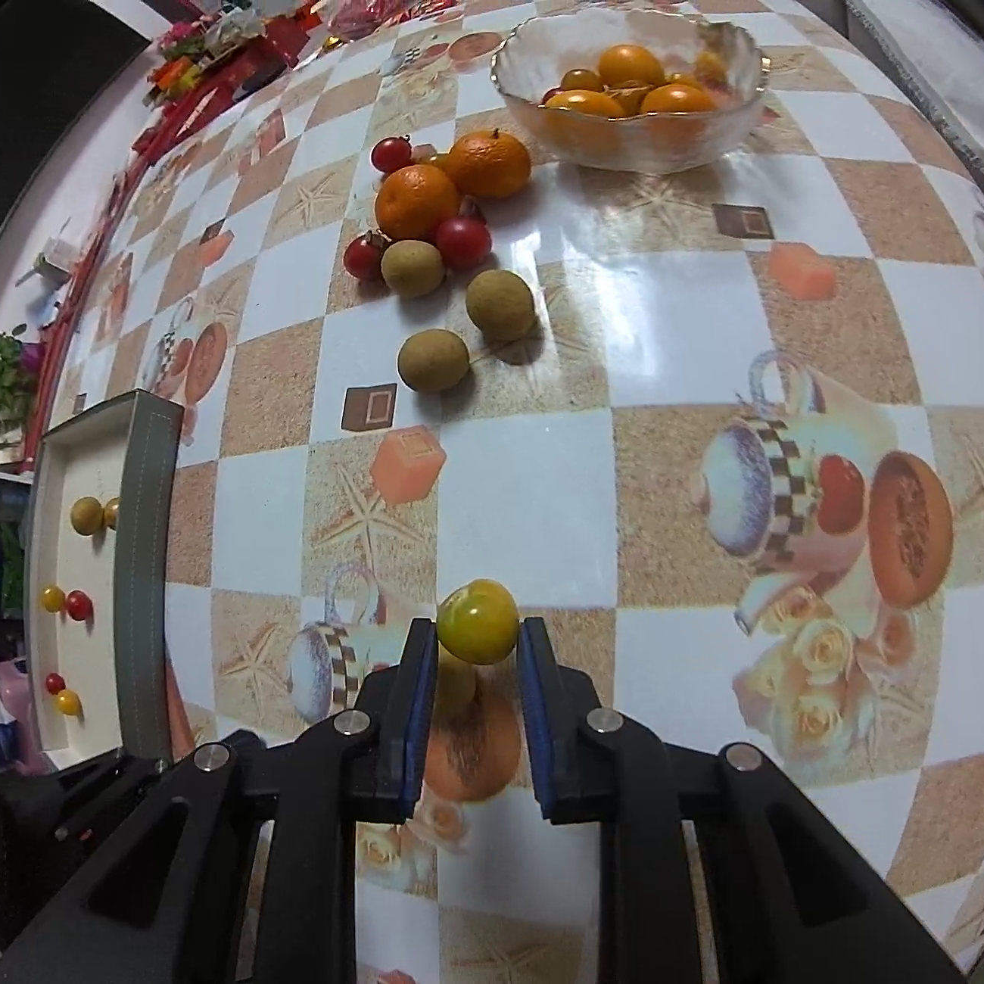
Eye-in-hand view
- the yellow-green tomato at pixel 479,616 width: 2.0cm
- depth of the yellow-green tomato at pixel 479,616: 11.0cm
